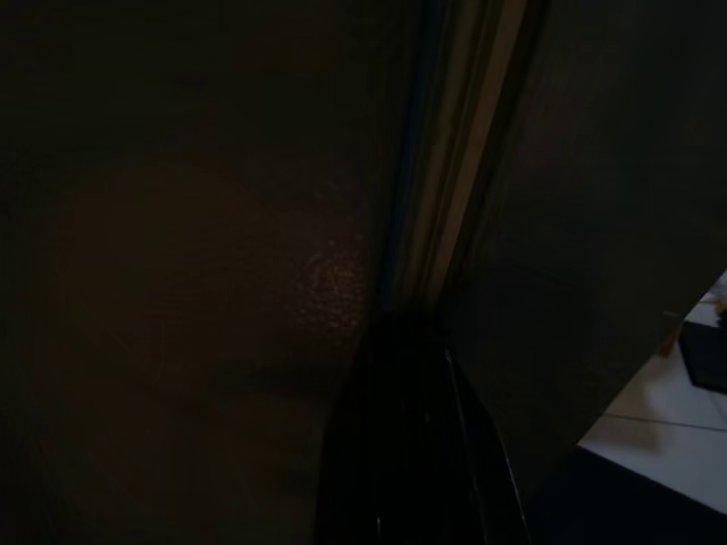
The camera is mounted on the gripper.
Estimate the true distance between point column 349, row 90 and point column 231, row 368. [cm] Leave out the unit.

6.8

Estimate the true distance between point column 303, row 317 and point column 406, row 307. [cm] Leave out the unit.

2.5

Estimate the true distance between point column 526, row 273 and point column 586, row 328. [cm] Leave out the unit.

2.2

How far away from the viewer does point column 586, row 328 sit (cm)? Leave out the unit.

9.8

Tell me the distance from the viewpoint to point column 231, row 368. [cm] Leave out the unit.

10.6

